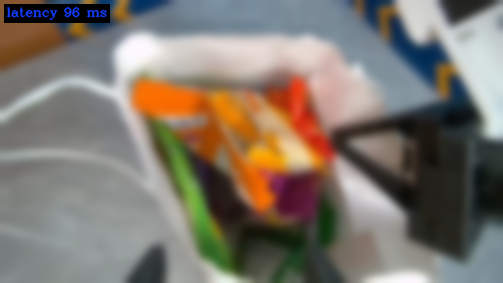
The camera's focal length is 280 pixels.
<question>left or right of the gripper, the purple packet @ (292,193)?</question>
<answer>Right.</answer>
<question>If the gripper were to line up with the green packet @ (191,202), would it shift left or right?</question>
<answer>Left.</answer>
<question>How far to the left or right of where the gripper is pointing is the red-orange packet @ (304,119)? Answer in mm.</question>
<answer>65 mm to the right.</answer>
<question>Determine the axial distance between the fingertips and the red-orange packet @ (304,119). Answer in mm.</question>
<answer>157 mm.</answer>
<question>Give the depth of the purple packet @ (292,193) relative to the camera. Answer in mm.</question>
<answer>266 mm.</answer>
